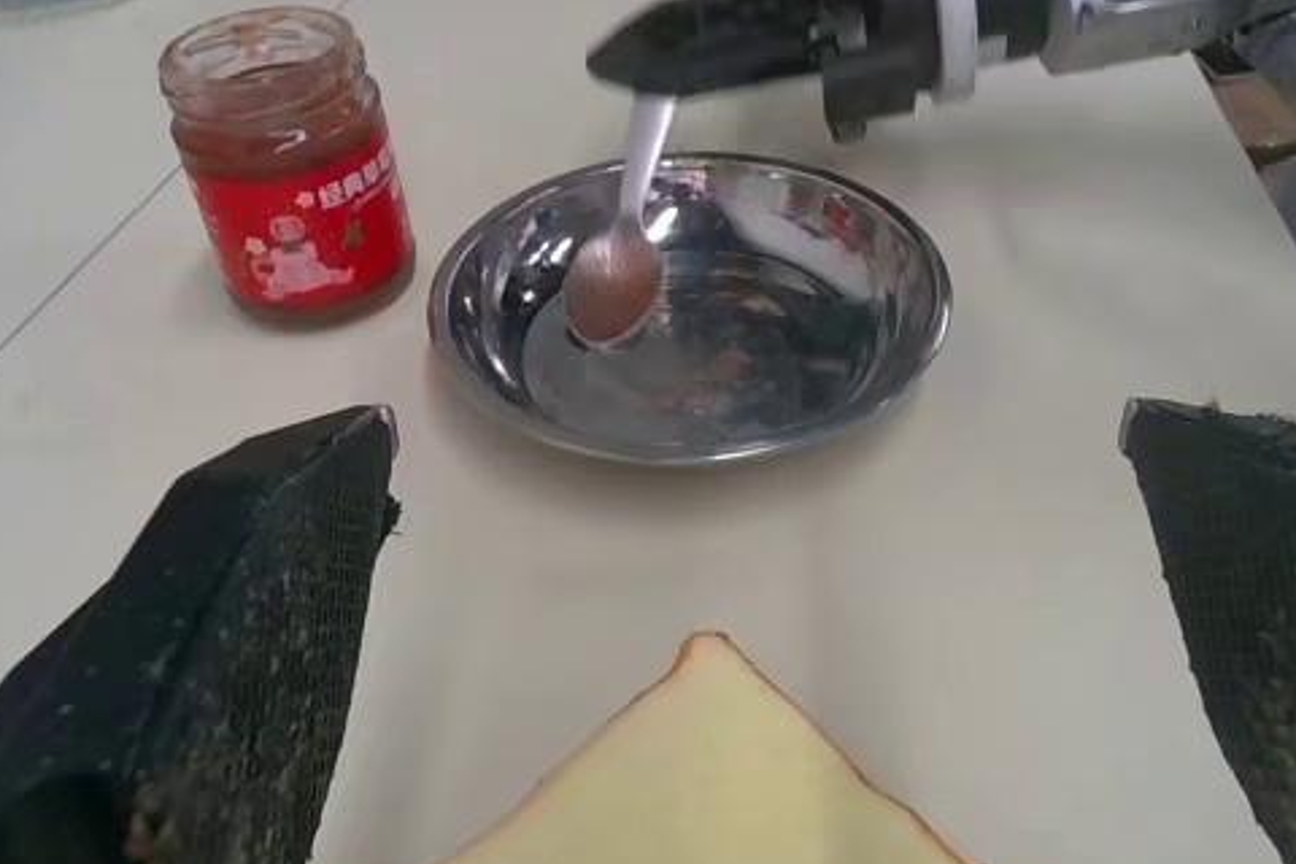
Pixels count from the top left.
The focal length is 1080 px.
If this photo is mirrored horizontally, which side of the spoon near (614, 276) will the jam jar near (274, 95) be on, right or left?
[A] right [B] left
[A] right
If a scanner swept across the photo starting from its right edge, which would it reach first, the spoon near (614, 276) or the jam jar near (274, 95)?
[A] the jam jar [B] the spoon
[B] the spoon
